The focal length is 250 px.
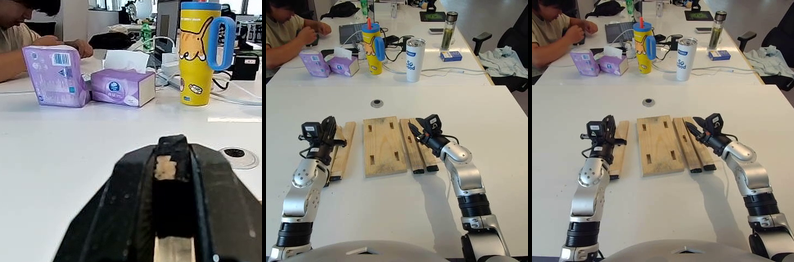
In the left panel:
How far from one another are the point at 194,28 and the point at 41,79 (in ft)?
1.071

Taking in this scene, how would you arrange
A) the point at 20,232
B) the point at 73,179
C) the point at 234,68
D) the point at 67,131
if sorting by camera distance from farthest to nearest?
1. the point at 234,68
2. the point at 67,131
3. the point at 73,179
4. the point at 20,232

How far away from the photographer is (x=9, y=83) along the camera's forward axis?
2.439ft

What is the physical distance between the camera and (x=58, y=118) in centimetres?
49.5

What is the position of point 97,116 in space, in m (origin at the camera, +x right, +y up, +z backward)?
(-0.063, 0.028, -0.500)

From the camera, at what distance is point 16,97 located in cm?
62.6

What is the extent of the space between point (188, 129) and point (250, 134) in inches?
4.25

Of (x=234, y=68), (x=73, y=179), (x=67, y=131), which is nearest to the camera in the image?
(x=73, y=179)

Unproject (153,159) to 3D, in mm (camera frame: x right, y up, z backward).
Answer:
(8, -9, -82)

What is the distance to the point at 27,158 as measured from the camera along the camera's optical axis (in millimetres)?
361

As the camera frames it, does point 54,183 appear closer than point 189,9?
Yes

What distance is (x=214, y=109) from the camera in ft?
1.706

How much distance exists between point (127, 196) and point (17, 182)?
28.2cm

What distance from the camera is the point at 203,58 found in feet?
1.641

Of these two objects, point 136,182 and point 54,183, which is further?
point 54,183

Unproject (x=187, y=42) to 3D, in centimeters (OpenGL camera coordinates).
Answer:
(11.8, 18.2, -50.3)

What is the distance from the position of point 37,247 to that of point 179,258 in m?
0.179

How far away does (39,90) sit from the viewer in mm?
556

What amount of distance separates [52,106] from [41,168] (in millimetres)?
257

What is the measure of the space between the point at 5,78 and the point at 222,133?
63.1 cm

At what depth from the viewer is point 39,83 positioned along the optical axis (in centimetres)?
55.0

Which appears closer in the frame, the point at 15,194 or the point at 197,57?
the point at 15,194

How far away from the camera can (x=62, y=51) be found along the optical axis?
50.8cm
